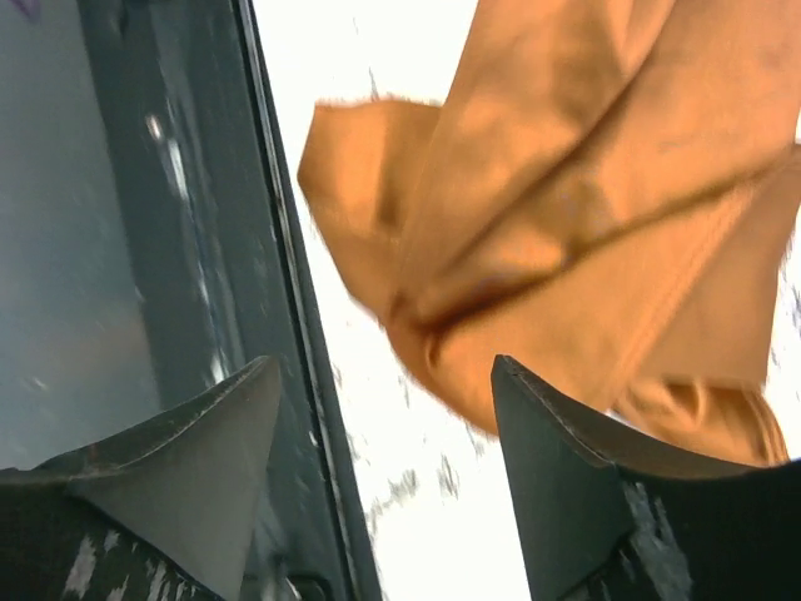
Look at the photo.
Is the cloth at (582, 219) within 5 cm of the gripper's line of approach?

No.

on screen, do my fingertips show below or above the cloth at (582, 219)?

Below.

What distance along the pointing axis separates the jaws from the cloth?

Around 9.5 cm.

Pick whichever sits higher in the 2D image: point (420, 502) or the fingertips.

The fingertips.

